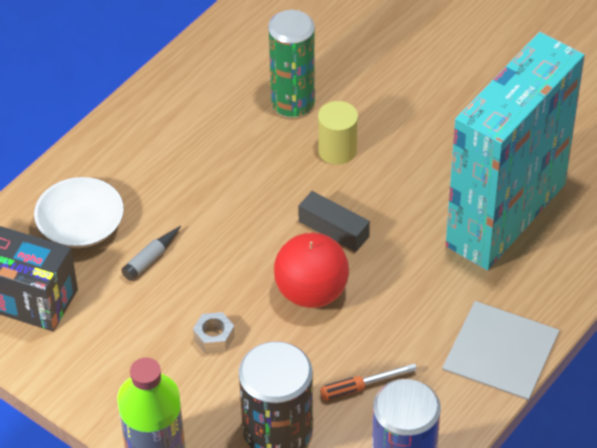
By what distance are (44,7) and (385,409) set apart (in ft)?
6.426

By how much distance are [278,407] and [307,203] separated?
12.96 inches

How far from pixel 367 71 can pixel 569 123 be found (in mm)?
312

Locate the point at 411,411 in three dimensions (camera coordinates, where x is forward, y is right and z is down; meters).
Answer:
(1.843, 0.110, 0.182)

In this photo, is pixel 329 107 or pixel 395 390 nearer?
pixel 395 390

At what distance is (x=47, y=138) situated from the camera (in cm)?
340.7

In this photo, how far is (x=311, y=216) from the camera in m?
2.131

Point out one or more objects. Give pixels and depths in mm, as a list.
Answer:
- nut [214,324]: 2053 mm
- cylinder [338,133]: 2167 mm

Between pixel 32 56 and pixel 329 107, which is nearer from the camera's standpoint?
pixel 329 107

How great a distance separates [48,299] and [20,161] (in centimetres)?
139.1

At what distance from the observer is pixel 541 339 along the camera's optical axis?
6.701 feet

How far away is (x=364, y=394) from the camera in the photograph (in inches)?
78.88

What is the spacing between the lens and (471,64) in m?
2.310

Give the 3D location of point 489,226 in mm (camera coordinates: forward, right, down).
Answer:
(2050, 207, 3)

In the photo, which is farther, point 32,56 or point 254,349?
point 32,56

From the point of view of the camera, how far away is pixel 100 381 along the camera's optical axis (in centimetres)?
201.8

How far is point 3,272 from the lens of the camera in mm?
2017

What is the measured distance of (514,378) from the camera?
2.010 metres
